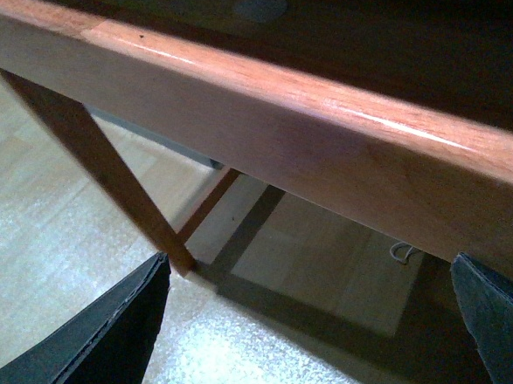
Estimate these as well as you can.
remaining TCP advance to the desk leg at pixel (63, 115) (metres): 0.34
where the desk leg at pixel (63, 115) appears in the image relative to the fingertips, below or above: above
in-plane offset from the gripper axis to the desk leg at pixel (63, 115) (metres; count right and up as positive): -0.28, -0.07
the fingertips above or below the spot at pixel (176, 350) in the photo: above
